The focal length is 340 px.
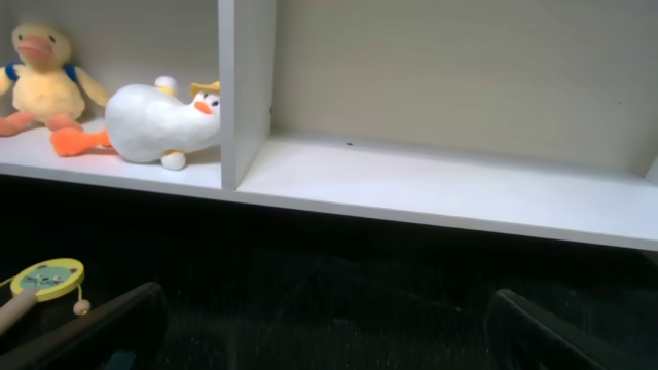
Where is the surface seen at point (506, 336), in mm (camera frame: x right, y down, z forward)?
(46, 38, 85)

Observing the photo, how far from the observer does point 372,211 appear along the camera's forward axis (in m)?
0.325

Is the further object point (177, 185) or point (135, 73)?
point (135, 73)

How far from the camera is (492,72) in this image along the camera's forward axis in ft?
1.479

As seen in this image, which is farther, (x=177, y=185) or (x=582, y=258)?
(x=582, y=258)

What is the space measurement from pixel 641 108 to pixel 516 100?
0.588 feet

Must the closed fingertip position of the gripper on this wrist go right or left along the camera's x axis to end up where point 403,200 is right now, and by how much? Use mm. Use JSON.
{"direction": "right", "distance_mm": 77}

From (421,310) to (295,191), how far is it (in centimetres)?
16.5

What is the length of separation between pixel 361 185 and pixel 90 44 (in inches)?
14.95

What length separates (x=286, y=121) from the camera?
0.482m

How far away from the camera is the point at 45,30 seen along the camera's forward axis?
0.364 m

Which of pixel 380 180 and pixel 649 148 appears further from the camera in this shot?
pixel 649 148

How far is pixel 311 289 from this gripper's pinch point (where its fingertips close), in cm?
24.3

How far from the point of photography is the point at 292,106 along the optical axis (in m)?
0.472

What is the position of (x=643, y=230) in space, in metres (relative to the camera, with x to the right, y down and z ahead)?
(0.336, 0.045, 0.355)

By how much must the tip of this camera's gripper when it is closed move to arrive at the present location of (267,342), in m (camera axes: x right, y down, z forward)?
(-0.049, 0.096, 0.175)

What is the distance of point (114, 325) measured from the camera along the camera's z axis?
74 millimetres

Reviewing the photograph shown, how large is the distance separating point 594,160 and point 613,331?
29.3 centimetres

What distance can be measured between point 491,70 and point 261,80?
1.005 ft

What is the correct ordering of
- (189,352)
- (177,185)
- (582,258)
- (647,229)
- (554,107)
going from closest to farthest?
(189,352) → (177,185) → (647,229) → (582,258) → (554,107)

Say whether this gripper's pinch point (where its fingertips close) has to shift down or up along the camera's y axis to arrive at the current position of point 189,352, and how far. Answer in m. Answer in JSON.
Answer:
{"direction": "down", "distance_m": 0.097}

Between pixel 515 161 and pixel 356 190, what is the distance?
28.3cm

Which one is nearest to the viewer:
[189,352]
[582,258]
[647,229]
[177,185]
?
[189,352]

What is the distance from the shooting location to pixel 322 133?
1.594 ft

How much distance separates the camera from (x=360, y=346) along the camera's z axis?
0.278 meters

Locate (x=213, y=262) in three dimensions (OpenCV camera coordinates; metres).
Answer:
(-0.120, 0.079, 0.355)

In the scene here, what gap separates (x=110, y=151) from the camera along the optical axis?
1.126ft
